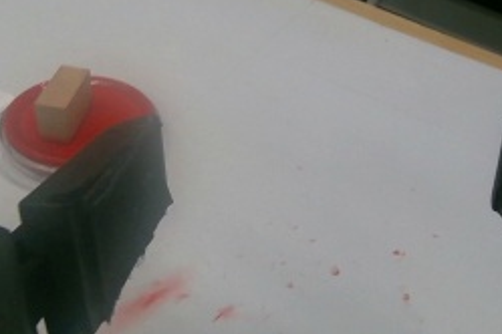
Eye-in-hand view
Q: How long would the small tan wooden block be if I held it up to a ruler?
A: 4.0 cm.
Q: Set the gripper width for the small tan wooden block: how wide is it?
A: 2.4 cm.
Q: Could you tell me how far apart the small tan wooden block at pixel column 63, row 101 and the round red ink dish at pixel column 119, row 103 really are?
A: 4.4 cm.
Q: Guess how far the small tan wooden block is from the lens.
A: 21.1 cm.
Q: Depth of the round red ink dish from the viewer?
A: 25.3 cm.
